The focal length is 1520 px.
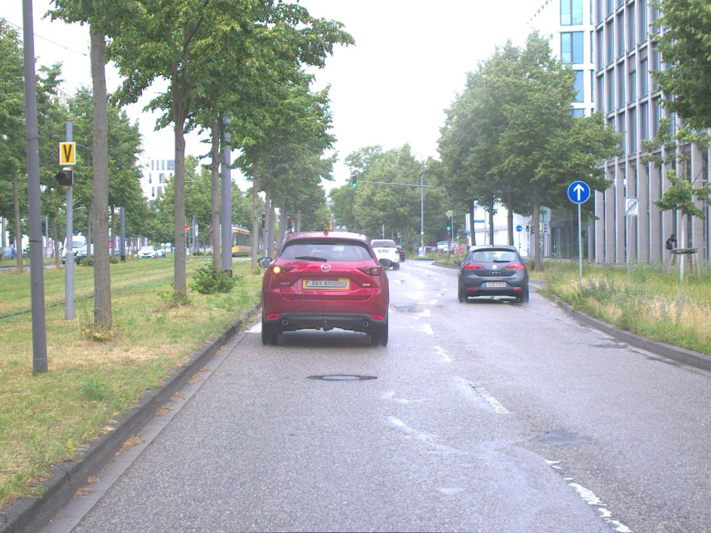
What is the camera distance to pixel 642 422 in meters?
13.1

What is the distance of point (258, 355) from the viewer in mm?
20483

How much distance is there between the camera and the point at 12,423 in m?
11.1

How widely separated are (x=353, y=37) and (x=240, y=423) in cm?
1861

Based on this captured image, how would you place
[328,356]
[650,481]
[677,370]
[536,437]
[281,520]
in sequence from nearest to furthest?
[281,520] → [650,481] → [536,437] → [677,370] → [328,356]

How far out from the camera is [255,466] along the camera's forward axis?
10434mm

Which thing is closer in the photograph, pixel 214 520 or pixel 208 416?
pixel 214 520

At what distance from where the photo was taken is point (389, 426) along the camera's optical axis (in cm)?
1264

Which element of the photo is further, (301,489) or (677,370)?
(677,370)

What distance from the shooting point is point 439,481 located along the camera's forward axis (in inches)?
389

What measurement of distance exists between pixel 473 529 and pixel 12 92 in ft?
169

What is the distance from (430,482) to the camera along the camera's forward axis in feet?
32.1

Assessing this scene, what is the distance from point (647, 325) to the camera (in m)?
24.2

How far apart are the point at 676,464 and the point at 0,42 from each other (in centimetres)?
5127

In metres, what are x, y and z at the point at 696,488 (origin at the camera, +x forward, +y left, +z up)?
(9.63, -2.15, -1.39)

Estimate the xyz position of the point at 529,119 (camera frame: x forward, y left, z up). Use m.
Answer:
(66.87, -7.64, 6.43)

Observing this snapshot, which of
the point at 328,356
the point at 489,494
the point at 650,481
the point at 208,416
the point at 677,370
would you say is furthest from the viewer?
the point at 328,356

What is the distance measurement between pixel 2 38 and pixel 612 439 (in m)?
50.0

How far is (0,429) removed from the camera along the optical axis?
10.9m

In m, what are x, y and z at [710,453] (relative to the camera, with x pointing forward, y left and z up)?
(11.19, -2.60, -1.37)

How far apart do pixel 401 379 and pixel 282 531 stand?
9.16 meters

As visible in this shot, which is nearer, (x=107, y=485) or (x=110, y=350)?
(x=107, y=485)

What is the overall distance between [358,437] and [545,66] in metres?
58.1
